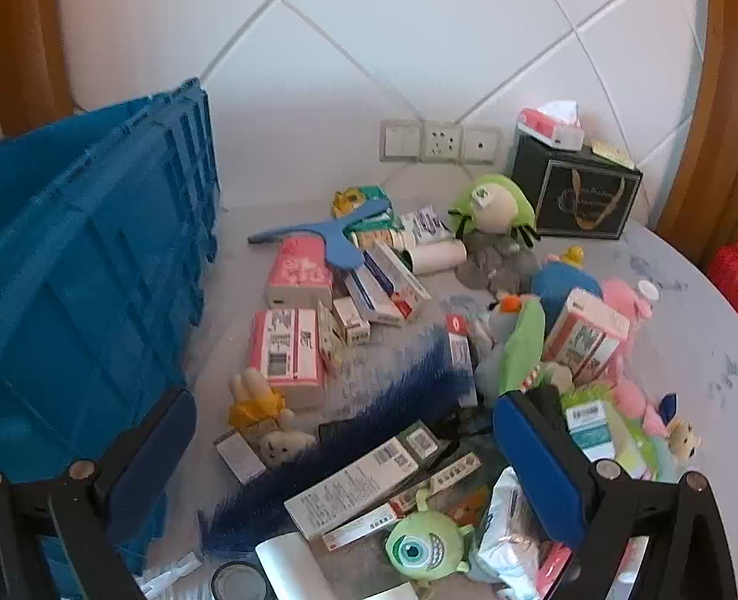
Taking 340 millimeters as the threshold, is the spot at <120, 422> beyond it from the camera? Return a boolean.
false
Quick one: depth of the spot at <325, 432>? Tell me briefly.
358 millimeters.
Find the depth of the spot at <615, 396>. Tell me briefly.
Close to 342 millimeters.
Length of the straight line joining the spot at <120, 422> and the spot at <630, 344>? Tell me briefly.
About 609 millimeters, straight-line.
Let me know the depth of the spot at <124, 66>. Tell me briefly.
I'd say 477 millimeters.
How much is the distance from the spot at <278, 287> to the spot at <325, 432>? Tell me briefly.
Just about 213 millimeters.
the spot at <100, 174> or the spot at <630, 344> nearer to camera
Tell me briefly.
It's the spot at <100, 174>.
The spot at <278, 287> is how far from the camera? Tell me briefly.
I'd estimate 484 millimeters.
